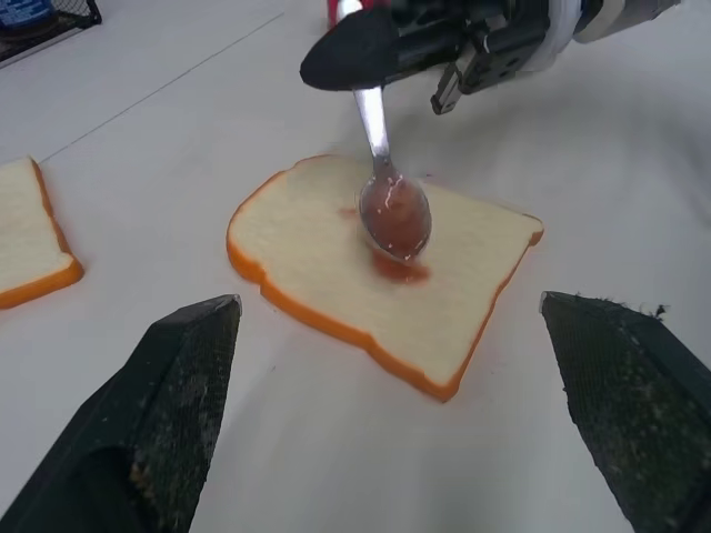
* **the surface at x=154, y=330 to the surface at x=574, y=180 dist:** 25.0 centimetres
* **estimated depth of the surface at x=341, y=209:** 23.0 centimetres
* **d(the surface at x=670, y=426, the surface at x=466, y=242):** 15.5 centimetres
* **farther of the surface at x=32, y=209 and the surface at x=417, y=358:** the surface at x=32, y=209
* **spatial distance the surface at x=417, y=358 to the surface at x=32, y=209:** 21.6 centimetres
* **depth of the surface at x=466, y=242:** 21.3 centimetres
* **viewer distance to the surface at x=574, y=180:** 25.5 centimetres
